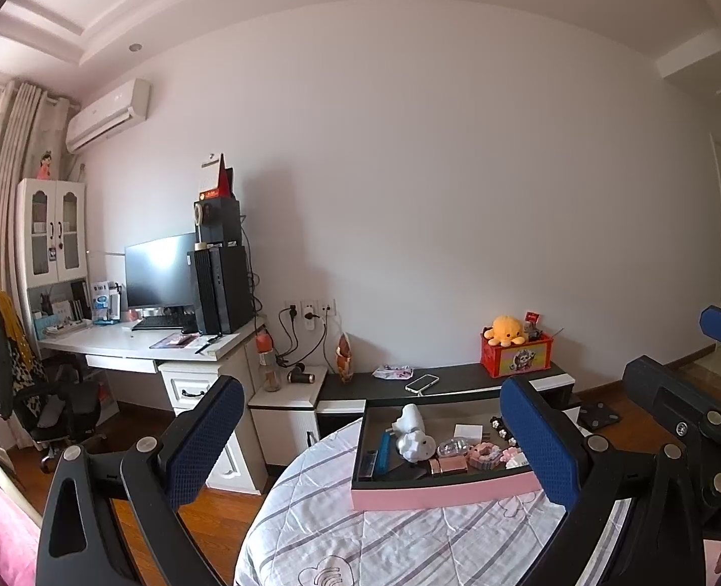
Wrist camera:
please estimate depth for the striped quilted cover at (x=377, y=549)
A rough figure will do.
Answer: 28 cm
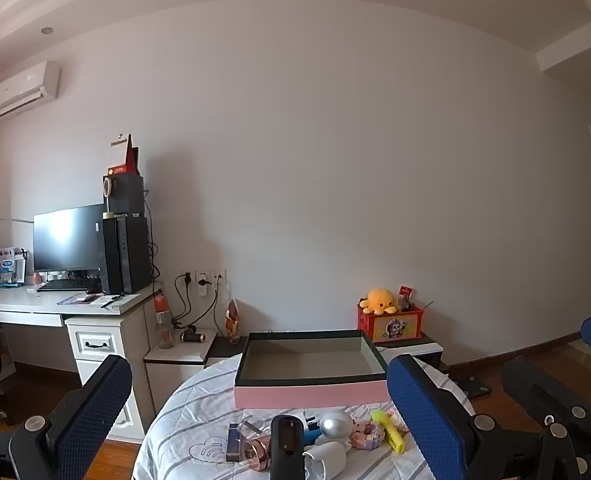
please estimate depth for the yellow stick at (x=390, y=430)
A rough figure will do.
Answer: 37 cm
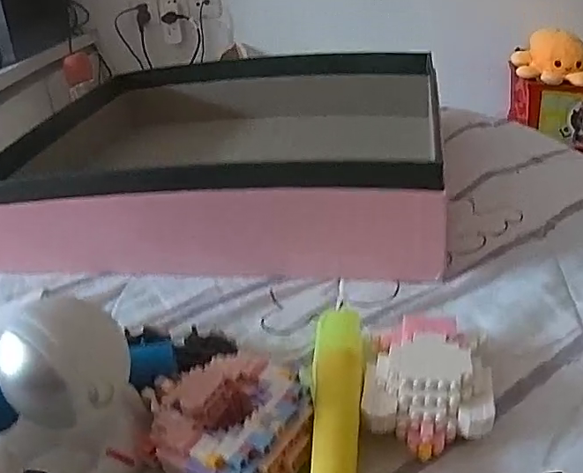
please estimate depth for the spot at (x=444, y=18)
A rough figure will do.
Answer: 125 cm
